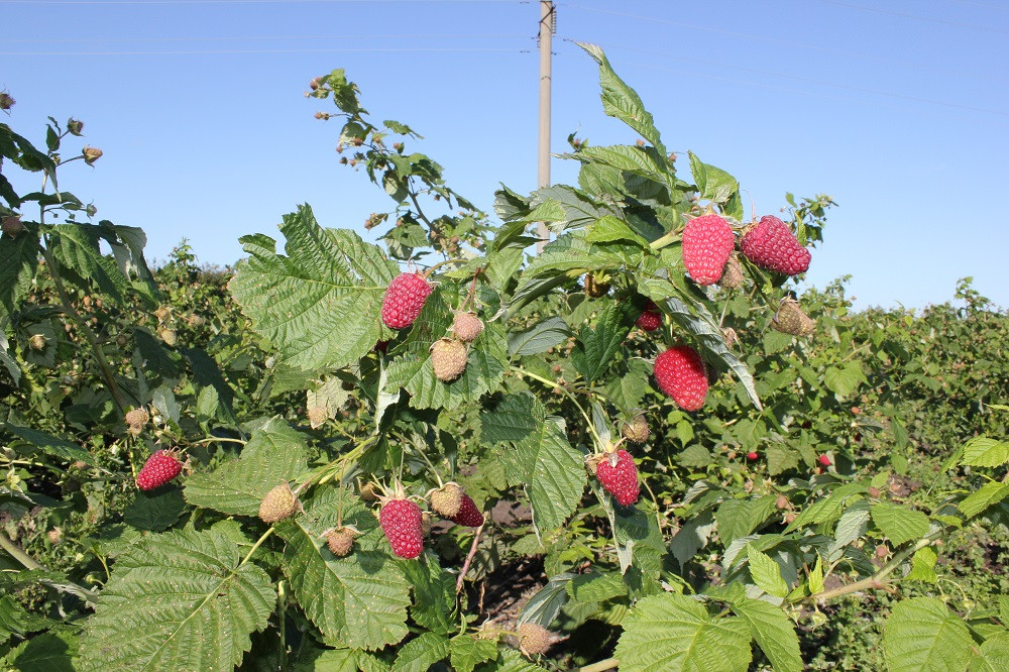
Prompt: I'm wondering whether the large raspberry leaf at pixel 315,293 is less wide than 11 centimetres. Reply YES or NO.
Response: YES

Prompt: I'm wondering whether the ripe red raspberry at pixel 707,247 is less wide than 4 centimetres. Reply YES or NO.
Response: YES

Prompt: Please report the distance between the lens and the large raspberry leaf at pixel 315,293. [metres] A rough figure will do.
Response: Somewhere near 0.38 metres.

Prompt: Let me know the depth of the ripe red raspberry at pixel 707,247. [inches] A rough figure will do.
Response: It's 13 inches away.

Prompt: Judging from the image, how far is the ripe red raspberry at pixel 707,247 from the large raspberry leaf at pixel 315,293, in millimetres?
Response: Roughly 162 millimetres.

